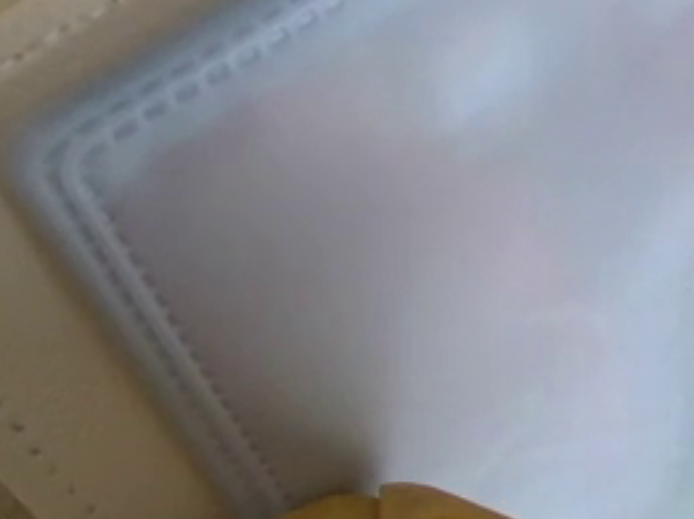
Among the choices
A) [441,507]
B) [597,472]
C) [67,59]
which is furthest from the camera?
[597,472]

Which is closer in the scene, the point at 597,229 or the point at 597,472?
the point at 597,229

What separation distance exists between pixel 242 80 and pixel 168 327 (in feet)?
0.06

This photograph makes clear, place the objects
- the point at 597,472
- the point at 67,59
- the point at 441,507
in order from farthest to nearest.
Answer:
the point at 597,472 → the point at 441,507 → the point at 67,59

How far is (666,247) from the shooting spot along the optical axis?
9.9 centimetres

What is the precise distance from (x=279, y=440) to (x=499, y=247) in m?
0.02

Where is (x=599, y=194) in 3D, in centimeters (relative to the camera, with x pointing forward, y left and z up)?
(9.0, -2.2, 0.6)

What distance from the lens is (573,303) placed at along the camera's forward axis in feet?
0.31

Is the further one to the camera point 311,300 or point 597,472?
point 597,472

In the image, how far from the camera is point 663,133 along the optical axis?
0.09 meters

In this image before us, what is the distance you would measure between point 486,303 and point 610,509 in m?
0.04

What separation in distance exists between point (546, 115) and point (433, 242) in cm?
1.4

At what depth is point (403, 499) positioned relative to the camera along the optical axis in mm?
89

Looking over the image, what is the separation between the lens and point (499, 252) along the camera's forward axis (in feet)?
0.28

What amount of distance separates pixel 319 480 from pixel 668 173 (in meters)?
0.04

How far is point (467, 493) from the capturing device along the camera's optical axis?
0.334ft

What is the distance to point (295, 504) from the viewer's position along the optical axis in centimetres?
9.0

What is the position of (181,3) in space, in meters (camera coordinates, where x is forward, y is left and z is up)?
(0.064, 0.010, 0.016)

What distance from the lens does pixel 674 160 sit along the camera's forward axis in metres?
0.09

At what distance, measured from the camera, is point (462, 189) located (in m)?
0.08

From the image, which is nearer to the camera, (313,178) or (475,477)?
(313,178)

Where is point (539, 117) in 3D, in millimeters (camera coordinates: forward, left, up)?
(82, -15, 11)
